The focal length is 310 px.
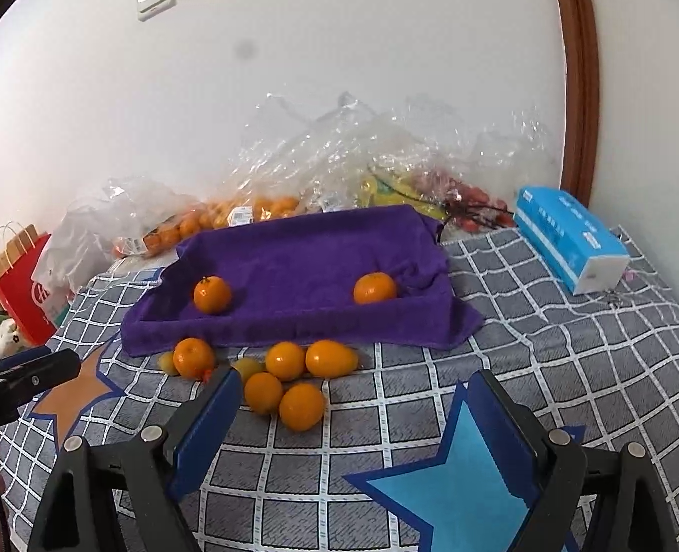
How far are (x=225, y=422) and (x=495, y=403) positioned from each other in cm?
8.9

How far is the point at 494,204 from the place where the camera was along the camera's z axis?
16.39 inches

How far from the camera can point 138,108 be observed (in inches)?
18.16

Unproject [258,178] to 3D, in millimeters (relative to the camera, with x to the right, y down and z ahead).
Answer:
(-138, -166, 494)

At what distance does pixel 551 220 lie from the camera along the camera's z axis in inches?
11.59

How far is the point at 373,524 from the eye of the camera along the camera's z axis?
5.54 inches

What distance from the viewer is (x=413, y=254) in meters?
0.356

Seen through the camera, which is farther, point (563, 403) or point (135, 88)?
point (135, 88)

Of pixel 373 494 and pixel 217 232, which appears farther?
pixel 217 232

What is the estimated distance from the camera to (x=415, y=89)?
0.455 metres

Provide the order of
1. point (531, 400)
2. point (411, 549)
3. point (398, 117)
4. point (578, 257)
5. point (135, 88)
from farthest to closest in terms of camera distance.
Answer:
1. point (135, 88)
2. point (398, 117)
3. point (578, 257)
4. point (531, 400)
5. point (411, 549)

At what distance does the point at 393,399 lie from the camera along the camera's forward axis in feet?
0.722

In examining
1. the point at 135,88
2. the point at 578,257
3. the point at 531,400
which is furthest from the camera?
the point at 135,88

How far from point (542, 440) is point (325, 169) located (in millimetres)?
465

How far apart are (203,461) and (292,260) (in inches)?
13.33

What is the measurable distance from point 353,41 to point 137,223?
457mm

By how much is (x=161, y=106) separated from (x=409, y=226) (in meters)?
0.525

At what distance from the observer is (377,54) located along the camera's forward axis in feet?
1.389

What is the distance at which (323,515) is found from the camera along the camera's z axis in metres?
0.149

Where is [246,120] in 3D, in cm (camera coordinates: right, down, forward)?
(-17.1, -28.3, 49.3)

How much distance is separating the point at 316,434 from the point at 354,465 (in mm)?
39

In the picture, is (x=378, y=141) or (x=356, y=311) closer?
(x=356, y=311)

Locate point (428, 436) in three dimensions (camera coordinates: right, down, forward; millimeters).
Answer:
(62, 113, 190)
